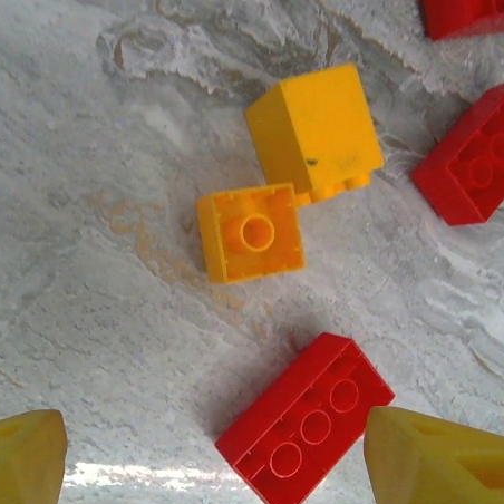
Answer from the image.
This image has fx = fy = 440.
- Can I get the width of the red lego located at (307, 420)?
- About 3.6 cm, judging by the image.
